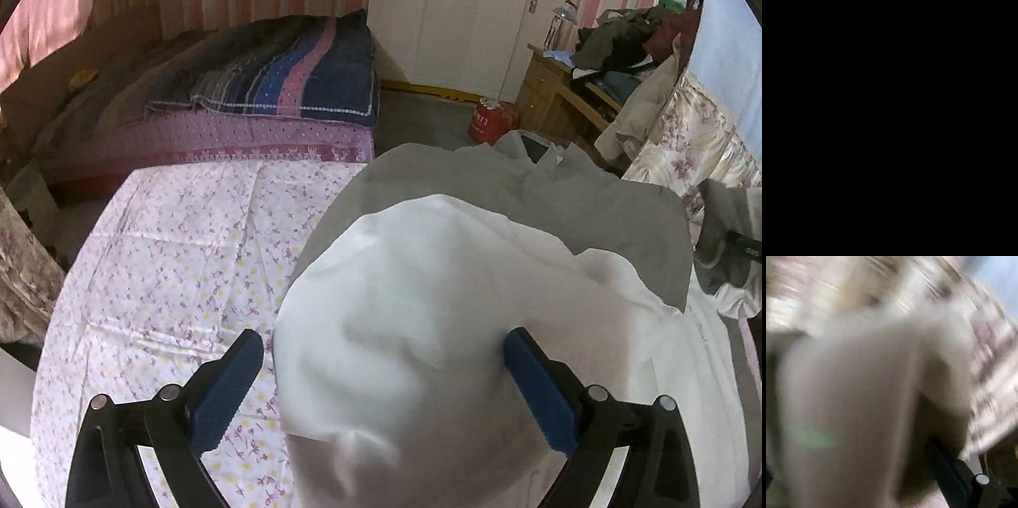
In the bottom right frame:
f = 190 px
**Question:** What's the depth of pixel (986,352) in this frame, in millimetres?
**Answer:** 375 millimetres

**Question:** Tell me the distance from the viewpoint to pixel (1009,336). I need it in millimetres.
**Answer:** 352 millimetres

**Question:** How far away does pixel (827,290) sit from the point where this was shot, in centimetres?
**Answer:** 17.9 centimetres

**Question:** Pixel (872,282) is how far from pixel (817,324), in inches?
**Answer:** 3.2 inches

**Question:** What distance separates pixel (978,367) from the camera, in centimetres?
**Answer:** 40.2 centimetres

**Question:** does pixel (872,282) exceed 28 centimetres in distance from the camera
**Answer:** no

